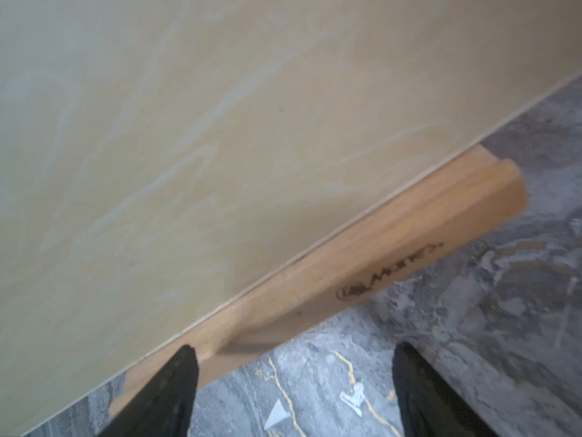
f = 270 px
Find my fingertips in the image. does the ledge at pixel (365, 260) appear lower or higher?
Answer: higher
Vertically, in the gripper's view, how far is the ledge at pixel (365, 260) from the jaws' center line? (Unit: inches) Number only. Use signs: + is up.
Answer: 1.4
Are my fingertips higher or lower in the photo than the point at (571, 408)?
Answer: higher
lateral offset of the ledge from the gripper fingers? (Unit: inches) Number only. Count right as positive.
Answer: 0.8
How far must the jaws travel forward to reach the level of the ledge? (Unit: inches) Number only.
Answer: 0.2
